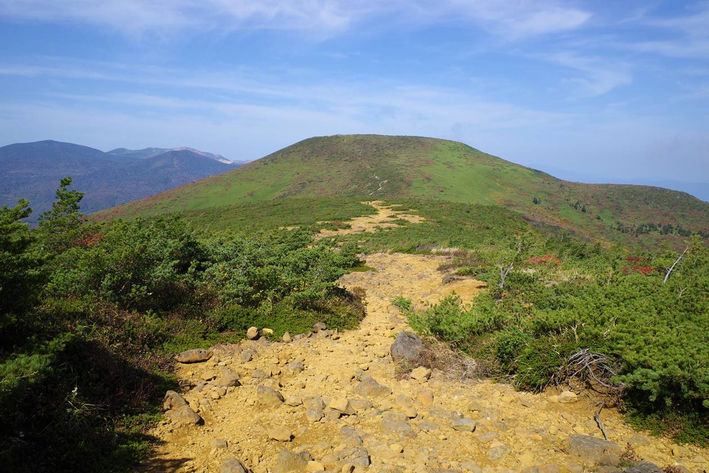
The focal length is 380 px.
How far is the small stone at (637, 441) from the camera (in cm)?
390.8
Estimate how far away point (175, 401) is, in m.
4.76
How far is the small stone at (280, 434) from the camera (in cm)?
422.7
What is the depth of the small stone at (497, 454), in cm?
387.5
